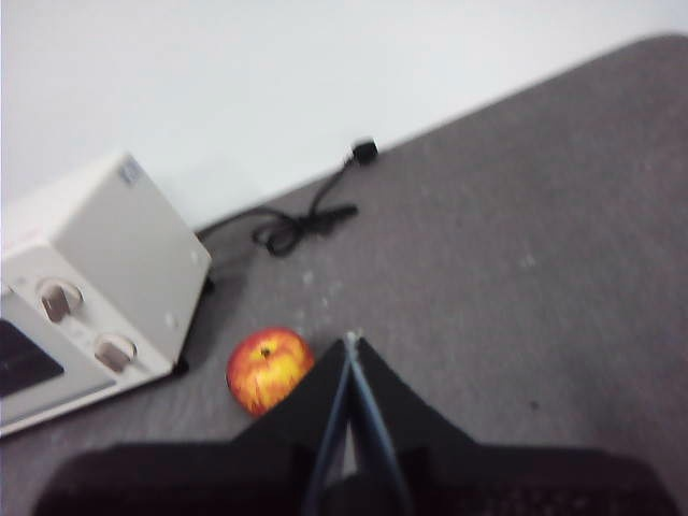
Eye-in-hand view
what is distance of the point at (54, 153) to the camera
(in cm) That's 74.7 centimeters.
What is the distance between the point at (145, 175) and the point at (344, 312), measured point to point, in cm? roughly 29.3 centimeters
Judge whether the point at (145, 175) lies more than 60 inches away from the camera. no
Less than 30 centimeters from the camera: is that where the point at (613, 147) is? no
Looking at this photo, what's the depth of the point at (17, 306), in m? Maybe 0.429 meters.
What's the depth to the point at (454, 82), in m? About 0.710 meters.
